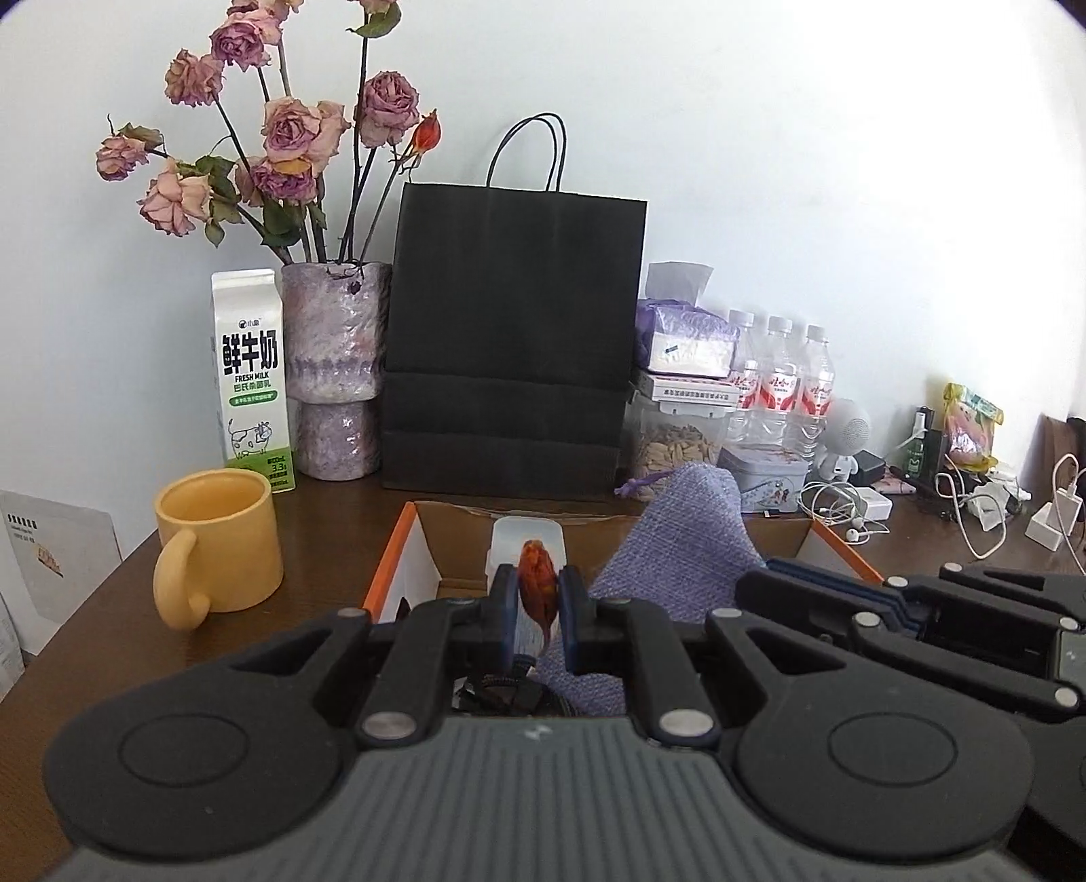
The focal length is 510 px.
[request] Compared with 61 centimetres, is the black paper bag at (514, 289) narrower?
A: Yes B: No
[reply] A: Yes
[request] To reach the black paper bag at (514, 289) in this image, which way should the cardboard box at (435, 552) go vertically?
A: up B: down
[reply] A: up
